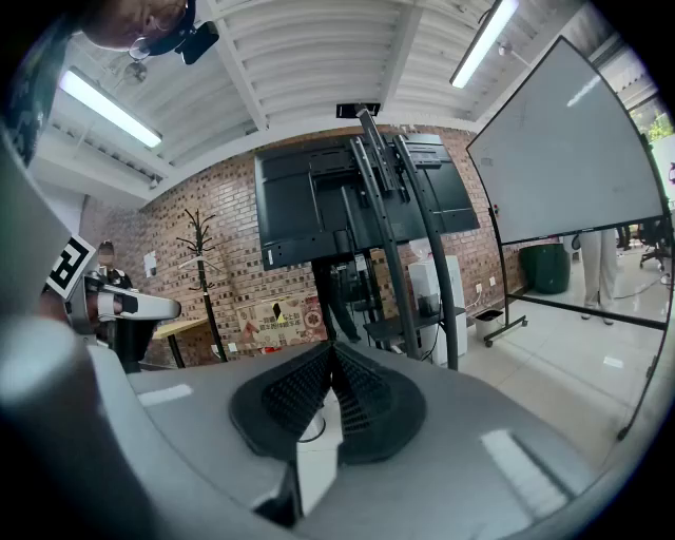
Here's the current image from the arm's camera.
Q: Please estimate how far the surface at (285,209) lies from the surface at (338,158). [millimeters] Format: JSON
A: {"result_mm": 319}
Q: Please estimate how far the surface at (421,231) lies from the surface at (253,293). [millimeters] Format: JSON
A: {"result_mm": 1358}
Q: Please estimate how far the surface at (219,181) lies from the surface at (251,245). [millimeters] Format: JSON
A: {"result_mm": 844}
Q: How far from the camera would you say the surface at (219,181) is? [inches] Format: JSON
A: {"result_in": 53.2}
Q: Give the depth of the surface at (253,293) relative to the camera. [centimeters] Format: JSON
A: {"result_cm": 131.5}
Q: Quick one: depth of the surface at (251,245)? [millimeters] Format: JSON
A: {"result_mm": 1335}
